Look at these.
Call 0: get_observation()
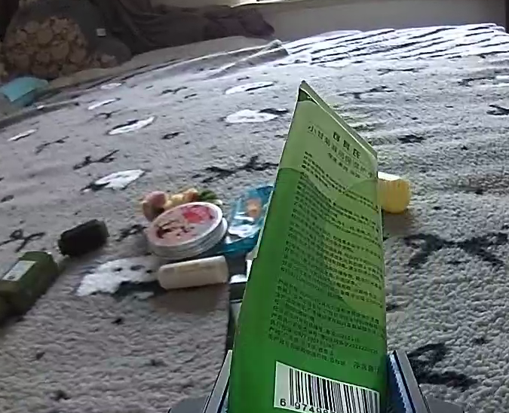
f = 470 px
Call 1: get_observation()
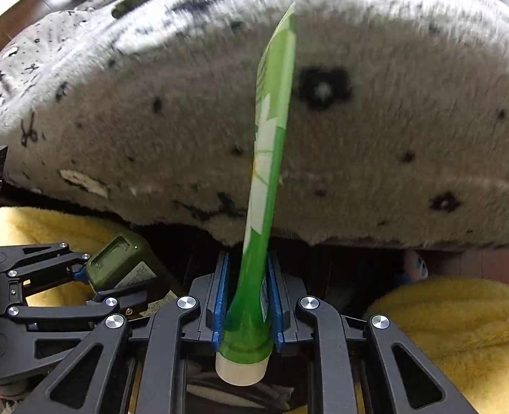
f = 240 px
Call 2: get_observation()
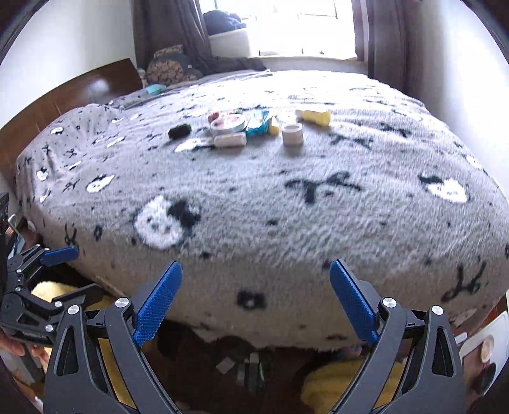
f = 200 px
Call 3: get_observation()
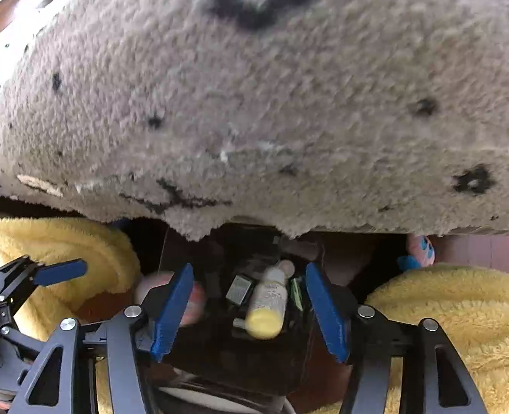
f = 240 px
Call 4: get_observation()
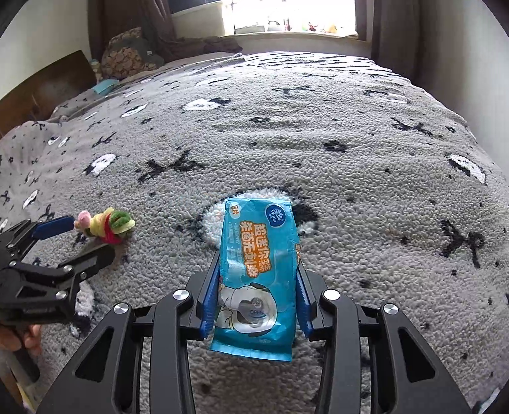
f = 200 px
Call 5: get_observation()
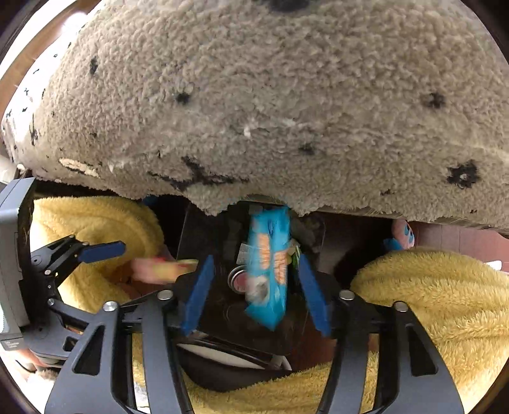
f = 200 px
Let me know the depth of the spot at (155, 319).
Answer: I'd say 59 millimeters.
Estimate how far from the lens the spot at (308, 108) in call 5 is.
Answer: Approximately 68 millimeters.
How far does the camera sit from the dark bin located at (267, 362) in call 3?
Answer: About 344 millimeters from the camera.
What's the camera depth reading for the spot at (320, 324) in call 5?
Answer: The camera is 72 millimeters from the spot at (320, 324) in call 5.
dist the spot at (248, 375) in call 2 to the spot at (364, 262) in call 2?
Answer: 500 millimeters or so.
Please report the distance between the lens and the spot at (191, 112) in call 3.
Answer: It's about 83 millimeters away.
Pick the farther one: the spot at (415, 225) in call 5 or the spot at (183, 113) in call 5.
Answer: The spot at (415, 225) in call 5.
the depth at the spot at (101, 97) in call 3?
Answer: It's roughly 79 millimeters from the lens.
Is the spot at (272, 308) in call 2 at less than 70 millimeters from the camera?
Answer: no
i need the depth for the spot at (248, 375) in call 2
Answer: Close to 401 millimeters.
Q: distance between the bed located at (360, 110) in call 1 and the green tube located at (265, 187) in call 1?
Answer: I'd say 73 millimeters.
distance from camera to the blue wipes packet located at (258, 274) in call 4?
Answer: About 96 millimeters.
